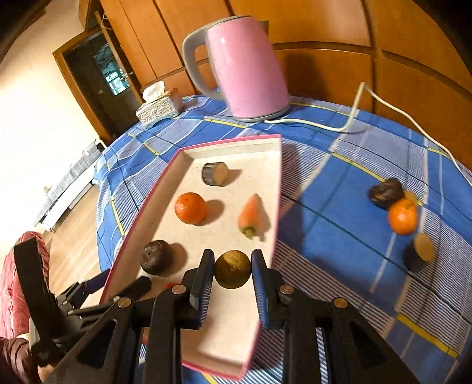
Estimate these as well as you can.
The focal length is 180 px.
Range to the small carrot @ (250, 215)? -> Roughly 189 mm.
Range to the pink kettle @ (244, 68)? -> Roughly 271 mm.
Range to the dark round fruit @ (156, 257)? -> Roughly 182 mm.
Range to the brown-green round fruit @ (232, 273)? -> Roughly 104 mm.
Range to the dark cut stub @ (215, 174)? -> Roughly 242 mm.
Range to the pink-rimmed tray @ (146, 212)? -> Roughly 248 mm.
